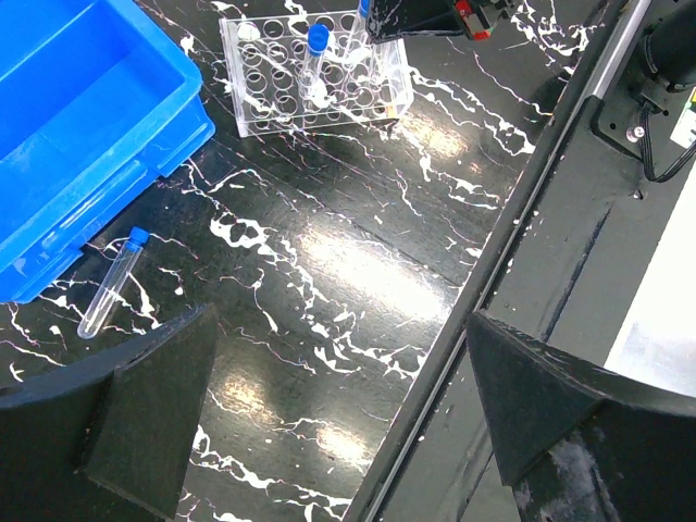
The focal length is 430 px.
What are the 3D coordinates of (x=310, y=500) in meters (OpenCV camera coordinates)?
(-0.030, 0.183, 0.327)

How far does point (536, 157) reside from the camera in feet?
1.212

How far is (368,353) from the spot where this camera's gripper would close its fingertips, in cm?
19.8

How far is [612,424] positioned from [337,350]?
273mm

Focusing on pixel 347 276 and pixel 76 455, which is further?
pixel 347 276

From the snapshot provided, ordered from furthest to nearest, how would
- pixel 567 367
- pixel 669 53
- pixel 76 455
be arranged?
pixel 669 53, pixel 567 367, pixel 76 455

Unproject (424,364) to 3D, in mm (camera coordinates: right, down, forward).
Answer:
(61, 82, 347)

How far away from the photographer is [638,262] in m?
0.376

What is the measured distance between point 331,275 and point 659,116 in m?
0.329

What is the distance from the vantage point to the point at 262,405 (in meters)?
0.325

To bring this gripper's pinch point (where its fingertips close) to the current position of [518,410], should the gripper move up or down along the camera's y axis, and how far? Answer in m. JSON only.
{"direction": "down", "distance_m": 0.018}

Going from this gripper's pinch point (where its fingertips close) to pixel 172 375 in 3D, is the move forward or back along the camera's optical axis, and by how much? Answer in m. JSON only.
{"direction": "back", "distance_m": 0.041}

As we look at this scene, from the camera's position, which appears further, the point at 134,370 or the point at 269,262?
the point at 269,262

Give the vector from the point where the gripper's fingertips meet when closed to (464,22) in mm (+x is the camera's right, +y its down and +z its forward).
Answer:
(52, -125, 33)

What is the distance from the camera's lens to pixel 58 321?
305mm

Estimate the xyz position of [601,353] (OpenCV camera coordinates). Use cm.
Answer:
(22.0, 7.8, 36.7)

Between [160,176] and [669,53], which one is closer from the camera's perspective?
[160,176]

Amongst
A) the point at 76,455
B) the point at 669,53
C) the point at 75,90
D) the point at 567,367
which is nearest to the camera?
the point at 76,455

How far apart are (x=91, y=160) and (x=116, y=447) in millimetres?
292

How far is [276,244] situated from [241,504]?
20.0 cm

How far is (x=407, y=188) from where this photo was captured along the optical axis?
13.76 inches

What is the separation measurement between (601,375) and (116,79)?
1.174 ft

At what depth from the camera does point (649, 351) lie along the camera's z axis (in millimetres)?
376

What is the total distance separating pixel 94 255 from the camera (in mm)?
311

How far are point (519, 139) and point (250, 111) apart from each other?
0.749ft

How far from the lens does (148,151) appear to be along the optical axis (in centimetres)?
26.7

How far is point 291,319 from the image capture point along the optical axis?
33.1 cm
